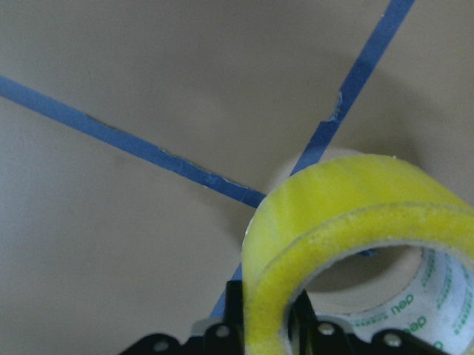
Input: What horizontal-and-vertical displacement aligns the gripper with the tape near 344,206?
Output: 0.025 meters right, then 0.052 meters up
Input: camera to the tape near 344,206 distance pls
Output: about 0.120 meters
